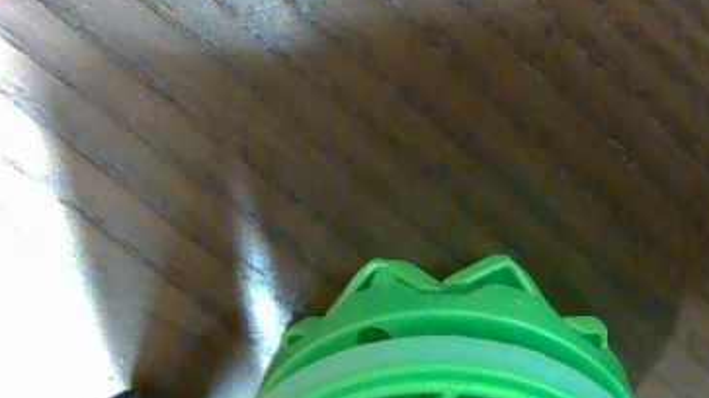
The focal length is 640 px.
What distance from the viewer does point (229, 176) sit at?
0.08 m

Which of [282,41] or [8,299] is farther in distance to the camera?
[8,299]

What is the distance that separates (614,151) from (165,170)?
5.6 cm

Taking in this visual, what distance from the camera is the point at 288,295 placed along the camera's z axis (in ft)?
0.29

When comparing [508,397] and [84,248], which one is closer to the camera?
[508,397]

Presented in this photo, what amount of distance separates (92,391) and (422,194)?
5.9 centimetres

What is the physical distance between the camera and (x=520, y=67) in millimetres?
71

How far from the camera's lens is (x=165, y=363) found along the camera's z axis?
0.10m

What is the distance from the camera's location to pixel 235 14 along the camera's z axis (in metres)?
0.07

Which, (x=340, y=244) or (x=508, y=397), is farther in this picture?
(x=340, y=244)

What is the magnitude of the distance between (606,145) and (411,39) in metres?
0.03

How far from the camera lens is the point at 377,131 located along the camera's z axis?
77mm

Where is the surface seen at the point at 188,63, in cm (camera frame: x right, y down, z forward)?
(-1.9, -1.6, 7.7)

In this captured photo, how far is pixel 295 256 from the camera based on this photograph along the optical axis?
8.6 centimetres

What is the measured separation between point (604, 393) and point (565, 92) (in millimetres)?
34

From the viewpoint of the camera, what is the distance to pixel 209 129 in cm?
8.0

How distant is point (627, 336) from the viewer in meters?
0.08

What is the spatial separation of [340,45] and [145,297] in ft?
0.15

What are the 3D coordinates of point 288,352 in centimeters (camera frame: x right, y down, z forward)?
(-0.8, 1.8, 7.7)

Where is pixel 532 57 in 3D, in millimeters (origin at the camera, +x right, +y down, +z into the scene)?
(20, -16, 71)

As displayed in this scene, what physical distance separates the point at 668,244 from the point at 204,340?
6.5 cm
